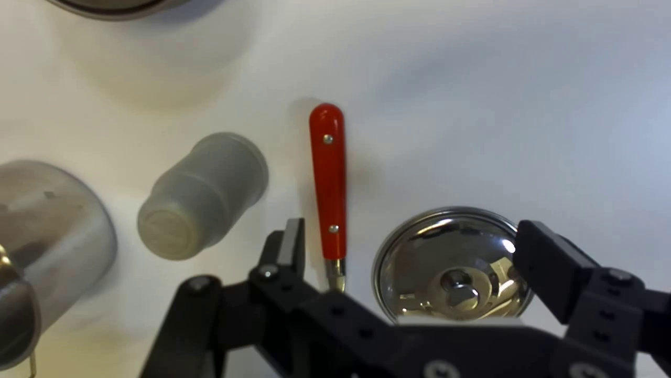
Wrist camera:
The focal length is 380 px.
(1) What depth does the camera see the spot at pixel (382,26) at in inches? Use a full sentence.
Solution: From where the picture was taken, the spot at pixel (382,26) is about 7.4 inches away.
(2) What depth does the camera see the shiny lid @ (445,257) at in inches? Use a full sentence.
Solution: From where the picture was taken, the shiny lid @ (445,257) is about 8.5 inches away.
(3) What depth does the camera see the spot at pixel (336,197) at in inches? Use a full sentence.
Solution: From where the picture was taken, the spot at pixel (336,197) is about 8.2 inches away.
(4) What depth does the camera see the grey shaker @ (204,193) at in inches? Use a full sentence.
Solution: From where the picture was taken, the grey shaker @ (204,193) is about 6.5 inches away.
(5) What depth does the camera see the spot at pixel (171,46) at in inches? Use a full sentence.
Solution: From where the picture was taken, the spot at pixel (171,46) is about 7.9 inches away.
(6) What depth does the camera see the spot at pixel (181,87) at in inches? Use a full sentence.
Solution: From where the picture was taken, the spot at pixel (181,87) is about 8.2 inches away.
(7) How far does the spot at pixel (254,142) lie from the point of view of this shot in inches? Use a full sentence.
Solution: From the viewpoint of this photo, the spot at pixel (254,142) is 8.4 inches away.
(8) depth of the spot at pixel (392,301)
Use inches. Use a full sentence.
Solution: Seen from the camera, the spot at pixel (392,301) lies at a depth of 9.0 inches.
